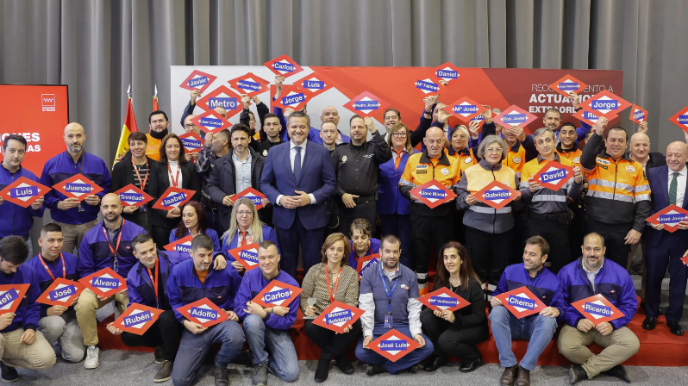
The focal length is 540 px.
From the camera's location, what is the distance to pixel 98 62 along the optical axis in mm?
7180

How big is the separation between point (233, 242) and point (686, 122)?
159 inches

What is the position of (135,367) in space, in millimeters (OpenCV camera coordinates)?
(-1534, 1287, 4015)

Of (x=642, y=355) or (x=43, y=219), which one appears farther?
(x=43, y=219)

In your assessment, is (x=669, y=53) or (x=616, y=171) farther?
(x=669, y=53)

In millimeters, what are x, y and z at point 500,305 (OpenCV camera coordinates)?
(1142, 821, 3898)

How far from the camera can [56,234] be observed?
4.07m

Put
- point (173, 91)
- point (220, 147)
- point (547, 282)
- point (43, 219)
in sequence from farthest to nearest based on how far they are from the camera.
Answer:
1. point (43, 219)
2. point (173, 91)
3. point (220, 147)
4. point (547, 282)

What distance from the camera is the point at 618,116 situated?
6298 millimetres

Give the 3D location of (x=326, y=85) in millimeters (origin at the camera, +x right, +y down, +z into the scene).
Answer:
(-195, -1195, 6008)

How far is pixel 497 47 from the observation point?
730 cm

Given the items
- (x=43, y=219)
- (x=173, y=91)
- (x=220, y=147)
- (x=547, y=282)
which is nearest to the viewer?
(x=547, y=282)

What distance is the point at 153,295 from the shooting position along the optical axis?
399 centimetres

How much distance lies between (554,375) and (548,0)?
5425 millimetres

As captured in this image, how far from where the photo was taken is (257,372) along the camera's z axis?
3773mm

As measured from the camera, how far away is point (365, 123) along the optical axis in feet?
16.5

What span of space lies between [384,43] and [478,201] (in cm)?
373

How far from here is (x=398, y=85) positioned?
6.04 meters

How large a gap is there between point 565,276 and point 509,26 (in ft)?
15.5

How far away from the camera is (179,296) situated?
3899 mm

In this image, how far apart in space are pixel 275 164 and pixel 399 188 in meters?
1.09

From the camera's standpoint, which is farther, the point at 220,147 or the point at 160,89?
the point at 160,89

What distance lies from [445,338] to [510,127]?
2.05m
